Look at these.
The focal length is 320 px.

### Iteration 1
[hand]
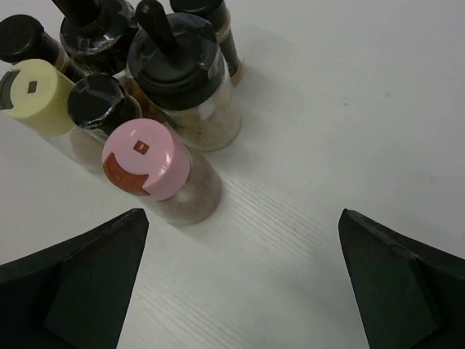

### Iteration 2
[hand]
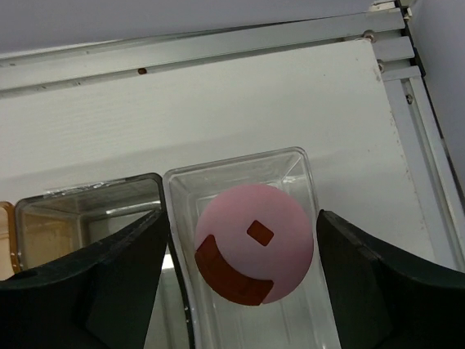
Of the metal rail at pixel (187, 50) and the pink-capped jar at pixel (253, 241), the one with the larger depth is the metal rail.
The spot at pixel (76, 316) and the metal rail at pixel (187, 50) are 247 millimeters apart.
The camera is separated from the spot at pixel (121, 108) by 253 millimeters.
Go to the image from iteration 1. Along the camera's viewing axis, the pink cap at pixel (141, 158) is 193 millimeters out.

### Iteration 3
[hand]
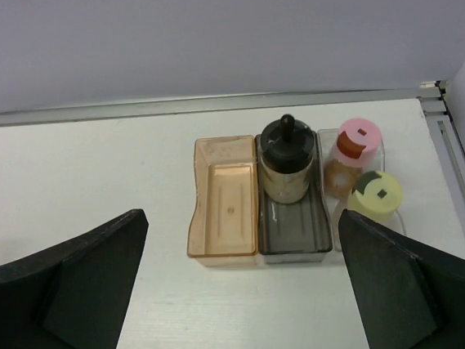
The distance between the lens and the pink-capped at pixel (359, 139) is 347 millimeters.

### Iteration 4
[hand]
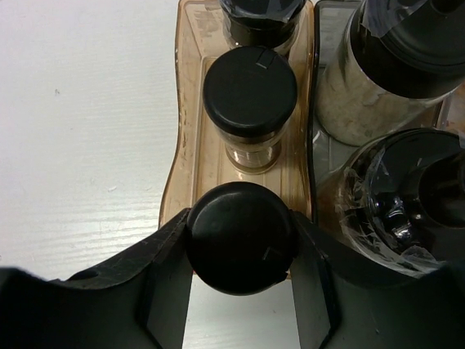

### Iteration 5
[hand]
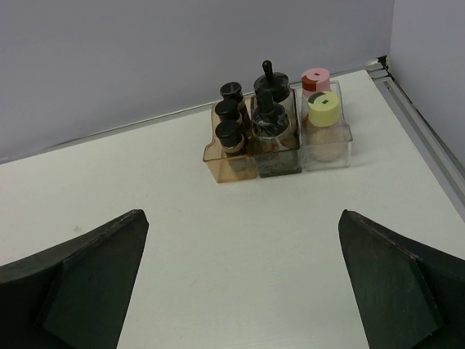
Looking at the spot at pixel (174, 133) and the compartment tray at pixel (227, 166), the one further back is the spot at pixel (174, 133).
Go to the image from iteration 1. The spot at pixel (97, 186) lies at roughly 311 millimeters from the camera.
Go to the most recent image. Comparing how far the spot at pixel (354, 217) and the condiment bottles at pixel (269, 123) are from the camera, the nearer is the spot at pixel (354, 217).
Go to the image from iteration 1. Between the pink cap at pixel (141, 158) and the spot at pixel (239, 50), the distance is 187 millimeters.
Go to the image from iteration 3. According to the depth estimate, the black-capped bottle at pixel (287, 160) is 350 millimeters from the camera.
